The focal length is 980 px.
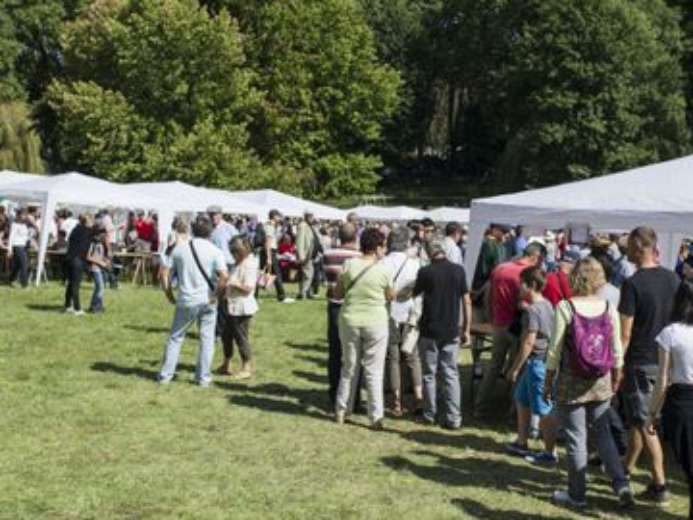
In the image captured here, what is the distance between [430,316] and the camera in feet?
28.3

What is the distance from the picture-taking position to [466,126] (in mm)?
56381

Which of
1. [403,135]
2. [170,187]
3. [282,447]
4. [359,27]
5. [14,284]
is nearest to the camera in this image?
[282,447]

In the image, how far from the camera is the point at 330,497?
6.56 metres

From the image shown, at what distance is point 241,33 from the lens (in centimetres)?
4063

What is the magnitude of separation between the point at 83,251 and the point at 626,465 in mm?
10678

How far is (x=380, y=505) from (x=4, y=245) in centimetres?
1722

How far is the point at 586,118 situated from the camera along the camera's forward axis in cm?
3869

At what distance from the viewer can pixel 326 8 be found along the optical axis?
42112 mm

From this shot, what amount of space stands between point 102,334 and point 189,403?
4939 mm

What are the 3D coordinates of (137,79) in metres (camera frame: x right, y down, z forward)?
(-7.85, -6.82, 37.78)

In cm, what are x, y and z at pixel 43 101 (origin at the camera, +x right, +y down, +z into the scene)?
(-1261, -666, 4216)

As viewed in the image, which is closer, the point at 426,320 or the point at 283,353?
the point at 426,320

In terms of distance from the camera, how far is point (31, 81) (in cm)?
4841

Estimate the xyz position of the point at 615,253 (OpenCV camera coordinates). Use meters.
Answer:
(3.52, -0.09, 12.64)

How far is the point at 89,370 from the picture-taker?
11.0 m

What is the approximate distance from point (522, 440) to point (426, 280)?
1575 mm

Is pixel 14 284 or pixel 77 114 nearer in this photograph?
pixel 14 284

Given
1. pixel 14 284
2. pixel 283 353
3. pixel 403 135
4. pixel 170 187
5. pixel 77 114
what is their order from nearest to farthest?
pixel 283 353 < pixel 14 284 < pixel 170 187 < pixel 77 114 < pixel 403 135

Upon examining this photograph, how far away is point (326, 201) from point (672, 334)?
3887cm

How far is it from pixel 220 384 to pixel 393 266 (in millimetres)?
2980

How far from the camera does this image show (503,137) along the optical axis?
50694 millimetres

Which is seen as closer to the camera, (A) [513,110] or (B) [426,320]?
(B) [426,320]
